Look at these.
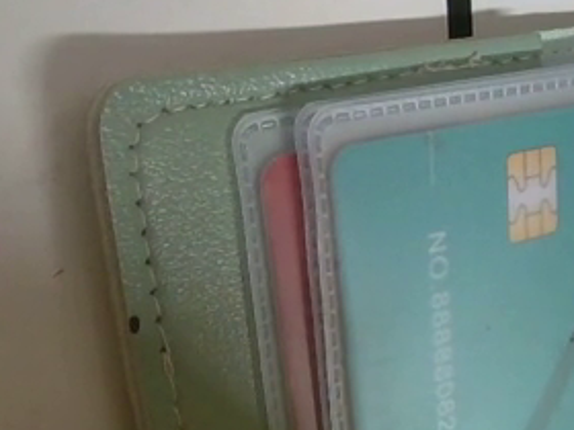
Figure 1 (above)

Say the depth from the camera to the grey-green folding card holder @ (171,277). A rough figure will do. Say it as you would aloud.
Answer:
eight centimetres
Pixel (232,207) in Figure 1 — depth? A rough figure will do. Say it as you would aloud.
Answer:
eight centimetres
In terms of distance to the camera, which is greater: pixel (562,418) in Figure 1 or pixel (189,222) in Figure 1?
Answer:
pixel (562,418) in Figure 1
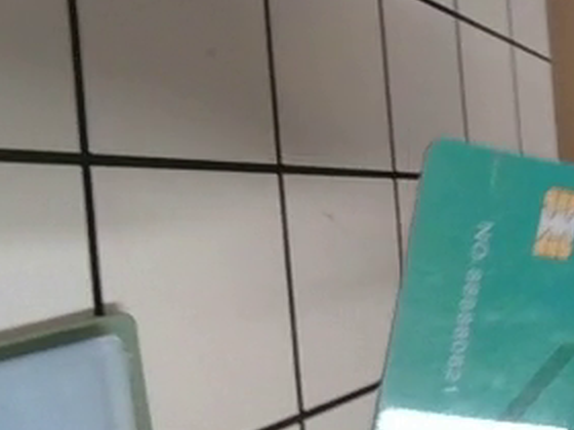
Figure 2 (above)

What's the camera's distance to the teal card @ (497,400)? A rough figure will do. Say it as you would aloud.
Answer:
thirteen centimetres
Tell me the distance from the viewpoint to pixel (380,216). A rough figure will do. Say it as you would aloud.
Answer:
thirty-nine centimetres
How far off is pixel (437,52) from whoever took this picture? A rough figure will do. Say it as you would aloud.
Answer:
forty-six centimetres
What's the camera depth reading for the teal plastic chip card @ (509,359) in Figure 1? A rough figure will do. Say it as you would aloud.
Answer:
ten centimetres
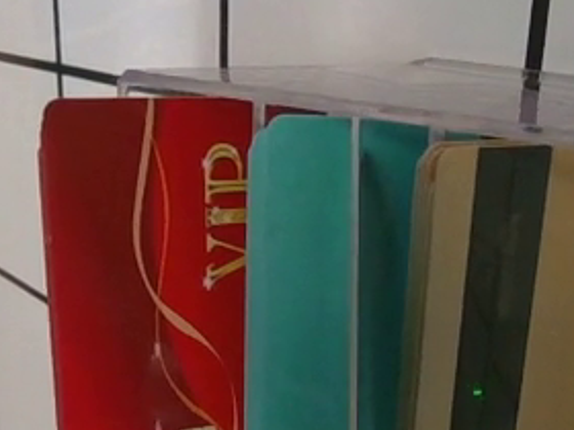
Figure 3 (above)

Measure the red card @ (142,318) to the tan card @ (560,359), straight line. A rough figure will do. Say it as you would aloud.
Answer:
eight centimetres
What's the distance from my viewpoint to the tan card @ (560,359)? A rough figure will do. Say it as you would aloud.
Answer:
thirteen centimetres
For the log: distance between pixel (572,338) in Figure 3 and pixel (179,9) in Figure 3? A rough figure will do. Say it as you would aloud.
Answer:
sixteen centimetres
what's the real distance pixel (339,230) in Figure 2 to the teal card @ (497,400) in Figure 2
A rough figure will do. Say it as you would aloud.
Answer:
twenty-three centimetres
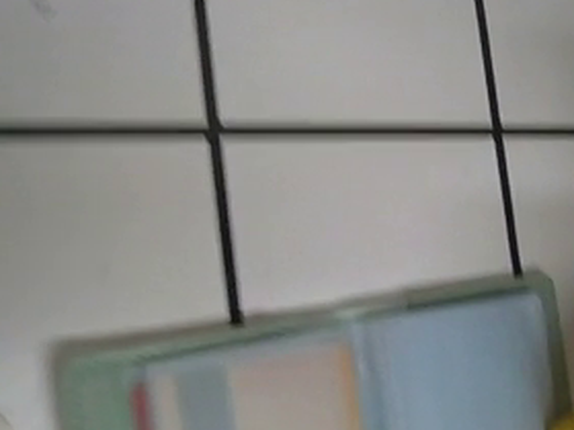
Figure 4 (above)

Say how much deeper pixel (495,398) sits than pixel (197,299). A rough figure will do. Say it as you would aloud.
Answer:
three centimetres
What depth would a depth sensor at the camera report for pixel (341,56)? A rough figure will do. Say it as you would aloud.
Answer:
twenty-four centimetres
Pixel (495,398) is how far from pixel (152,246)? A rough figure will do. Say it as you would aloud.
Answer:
twelve centimetres
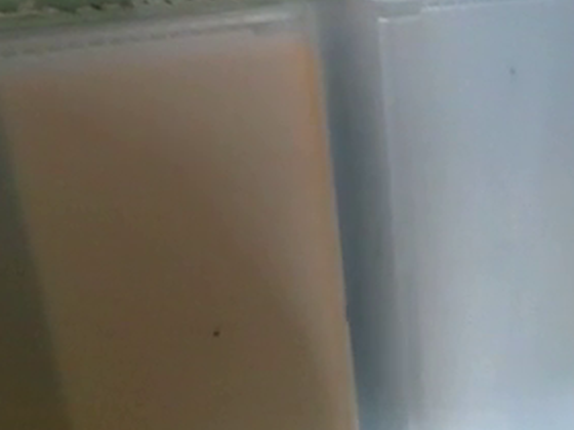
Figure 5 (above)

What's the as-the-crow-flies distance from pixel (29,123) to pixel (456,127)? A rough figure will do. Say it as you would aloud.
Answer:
five centimetres
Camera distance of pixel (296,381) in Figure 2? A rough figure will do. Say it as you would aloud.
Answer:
thirty-two centimetres
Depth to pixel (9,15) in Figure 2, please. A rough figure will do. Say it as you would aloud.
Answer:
twenty-three centimetres
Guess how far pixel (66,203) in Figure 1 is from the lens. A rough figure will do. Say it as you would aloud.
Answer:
eight centimetres
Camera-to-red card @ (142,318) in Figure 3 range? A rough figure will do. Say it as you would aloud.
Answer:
sixteen centimetres
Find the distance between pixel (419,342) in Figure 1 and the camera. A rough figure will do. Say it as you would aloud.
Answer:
nine centimetres
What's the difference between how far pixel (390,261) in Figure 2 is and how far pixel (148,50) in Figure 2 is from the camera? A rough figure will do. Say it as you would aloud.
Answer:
twelve centimetres
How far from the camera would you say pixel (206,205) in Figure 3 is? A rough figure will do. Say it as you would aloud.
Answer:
fifteen centimetres
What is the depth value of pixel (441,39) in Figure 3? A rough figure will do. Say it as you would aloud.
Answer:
eighteen centimetres
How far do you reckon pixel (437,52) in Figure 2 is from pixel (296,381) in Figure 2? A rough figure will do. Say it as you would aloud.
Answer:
twenty-three centimetres
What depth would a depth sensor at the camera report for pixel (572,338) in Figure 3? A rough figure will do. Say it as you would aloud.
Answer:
thirteen centimetres
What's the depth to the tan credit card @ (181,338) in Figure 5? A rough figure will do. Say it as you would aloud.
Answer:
ten centimetres
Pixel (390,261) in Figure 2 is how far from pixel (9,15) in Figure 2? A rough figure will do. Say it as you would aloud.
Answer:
twenty-two centimetres
